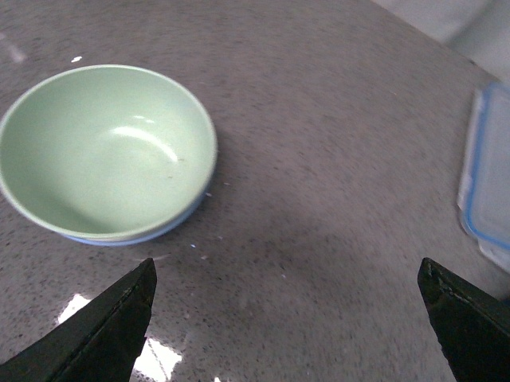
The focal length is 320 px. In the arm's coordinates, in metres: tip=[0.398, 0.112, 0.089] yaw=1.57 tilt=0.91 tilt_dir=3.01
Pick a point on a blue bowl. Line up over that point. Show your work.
Blue bowl: at (155, 233)
Spot straight below the gripper: (226, 297)
Gap right in the image ≈ -0.054 m
Gap up in the image ≈ 0.034 m
Image right, in the arm's axes = (cos(yaw), sin(yaw)) = (cos(1.57), sin(1.57)) = (0.001, 1.000)
Image up, in the arm's axes = (-sin(yaw), cos(yaw)) = (-1.000, 0.001)
Move = gap right × image right + gap up × image up = -0.054 × (0.001, 1.000) + 0.034 × (-1.000, 0.001) = (-0.034, -0.054) m
New position = tip + move = (0.398, 0.112) + (-0.034, -0.054) = (0.364, 0.058) m
Distance to move = √((-0.034)² + (-0.054)²) = 0.064 m
Lined up before the move (within 0.02 m)? 0.064 ≥ 0.02, so no
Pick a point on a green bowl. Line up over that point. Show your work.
Green bowl: at (104, 151)
Spot straight below the gripper: (226, 297)
Gap right in the image ≈ -0.109 m
Gap up in the image ≈ 0.111 m
Image right, in the arm's axes = (cos(yaw), sin(yaw)) = (cos(1.57), sin(1.57)) = (0.001, 1.000)
Image up, in the arm's axes = (-sin(yaw), cos(yaw)) = (-1.000, 0.001)
Move = gap right × image right + gap up × image up = -0.109 × (0.001, 1.000) + 0.111 × (-1.000, 0.001) = (-0.111, -0.109) m
New position = tip + move = (0.398, 0.112) + (-0.111, -0.109) = (0.287, 0.003) m
Distance to move = √((-0.111)² + (-0.109)²) = 0.156 m
Lined up before the move (within 0.02 m)? 0.156 ≥ 0.02, so no
